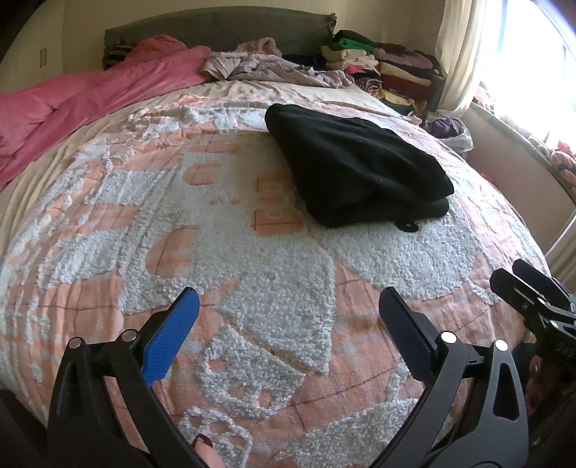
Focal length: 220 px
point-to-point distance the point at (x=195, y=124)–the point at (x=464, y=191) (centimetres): 52.3
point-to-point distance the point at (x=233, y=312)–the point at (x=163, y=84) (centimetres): 87.7
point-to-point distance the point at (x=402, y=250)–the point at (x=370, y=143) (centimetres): 11.8
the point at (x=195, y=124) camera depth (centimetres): 36.4
